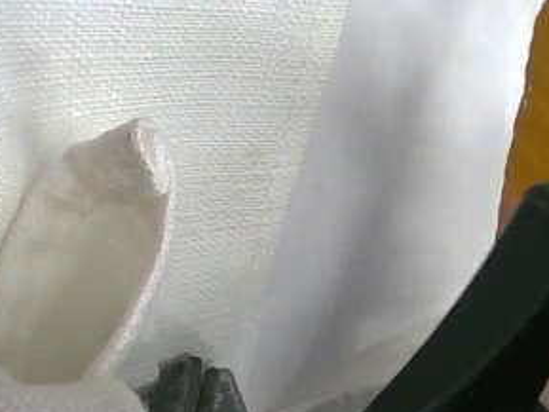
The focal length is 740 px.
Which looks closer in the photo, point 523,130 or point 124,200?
point 124,200

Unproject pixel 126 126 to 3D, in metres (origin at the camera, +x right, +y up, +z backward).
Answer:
(-0.023, 0.012, -0.115)

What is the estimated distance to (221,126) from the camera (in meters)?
0.140

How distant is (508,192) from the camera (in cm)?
32.1

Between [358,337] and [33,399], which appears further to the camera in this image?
[358,337]

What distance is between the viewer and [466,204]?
232 mm

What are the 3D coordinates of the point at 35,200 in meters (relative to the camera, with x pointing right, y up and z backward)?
(-0.036, 0.001, -0.109)

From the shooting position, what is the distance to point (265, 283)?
163mm

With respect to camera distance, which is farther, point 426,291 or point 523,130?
point 523,130

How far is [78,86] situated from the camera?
0.367 feet

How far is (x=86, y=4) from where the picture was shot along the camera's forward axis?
0.110m

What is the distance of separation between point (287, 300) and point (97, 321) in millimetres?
64

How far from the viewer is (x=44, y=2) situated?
4.07 inches

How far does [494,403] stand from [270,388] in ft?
0.166

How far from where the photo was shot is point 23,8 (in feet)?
0.330

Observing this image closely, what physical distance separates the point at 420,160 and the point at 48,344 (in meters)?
0.127

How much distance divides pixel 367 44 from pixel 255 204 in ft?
0.166

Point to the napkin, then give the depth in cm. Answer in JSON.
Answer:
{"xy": [97, 27], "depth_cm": 11.2}
